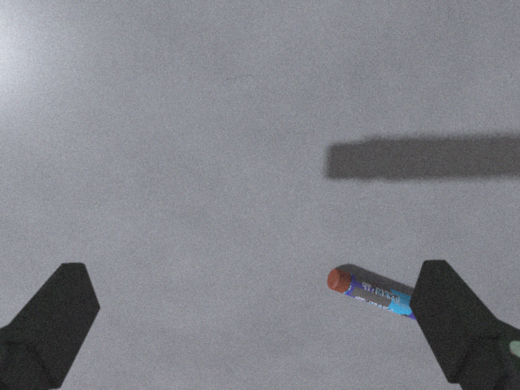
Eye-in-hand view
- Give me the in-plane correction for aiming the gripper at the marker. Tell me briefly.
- Adjust 0.071 m right and 0.079 m down.
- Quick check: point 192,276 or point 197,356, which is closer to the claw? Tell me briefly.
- Point 192,276.
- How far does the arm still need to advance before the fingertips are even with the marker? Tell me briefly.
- 0.069 m along the approach axis.
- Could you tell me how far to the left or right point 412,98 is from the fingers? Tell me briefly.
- Looks like 0.075 m right.
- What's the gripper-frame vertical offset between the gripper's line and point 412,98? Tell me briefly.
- 0.037 m up relative to the gripper axis.
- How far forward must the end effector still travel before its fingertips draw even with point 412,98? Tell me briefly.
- 0.082 m along the approach axis.
